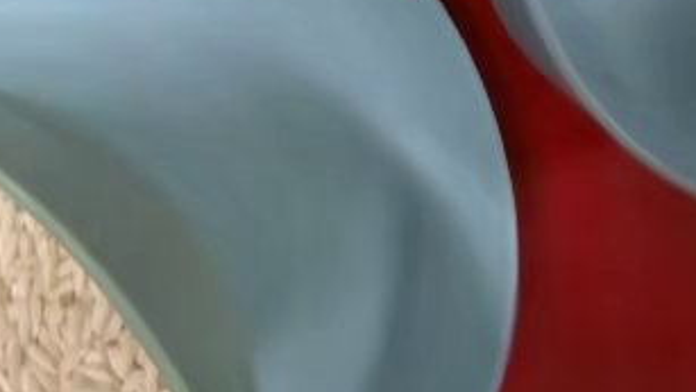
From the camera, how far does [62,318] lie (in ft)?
0.349

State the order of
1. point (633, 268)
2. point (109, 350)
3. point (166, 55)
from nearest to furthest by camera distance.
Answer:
point (109, 350)
point (166, 55)
point (633, 268)

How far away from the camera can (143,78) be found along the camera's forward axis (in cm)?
14.2

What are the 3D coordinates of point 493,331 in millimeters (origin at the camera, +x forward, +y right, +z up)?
(151, 28, -27)

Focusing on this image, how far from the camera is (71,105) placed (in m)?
0.141

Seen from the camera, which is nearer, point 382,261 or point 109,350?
point 109,350

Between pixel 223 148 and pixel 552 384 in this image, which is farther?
pixel 552 384

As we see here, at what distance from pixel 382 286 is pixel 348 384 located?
0.078 feet

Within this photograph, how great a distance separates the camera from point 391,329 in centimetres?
16.1

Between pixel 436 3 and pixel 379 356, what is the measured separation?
7.5cm

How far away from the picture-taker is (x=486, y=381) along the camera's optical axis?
15.1 centimetres

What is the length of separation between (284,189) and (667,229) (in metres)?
0.085

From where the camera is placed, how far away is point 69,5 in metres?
0.134

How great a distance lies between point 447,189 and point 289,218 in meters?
0.033

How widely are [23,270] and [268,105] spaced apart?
6.2cm

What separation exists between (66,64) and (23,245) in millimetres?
47

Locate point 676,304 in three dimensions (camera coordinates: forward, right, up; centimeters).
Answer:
(17.5, 7.3, -2.4)

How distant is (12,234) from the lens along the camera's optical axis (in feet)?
0.343

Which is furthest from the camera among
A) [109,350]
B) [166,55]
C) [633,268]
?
[633,268]

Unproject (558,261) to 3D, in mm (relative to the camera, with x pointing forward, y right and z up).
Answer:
(168, 45, -14)

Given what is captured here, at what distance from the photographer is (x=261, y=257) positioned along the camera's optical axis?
0.511 feet

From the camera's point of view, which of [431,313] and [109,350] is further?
[431,313]

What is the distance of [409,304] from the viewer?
0.522ft
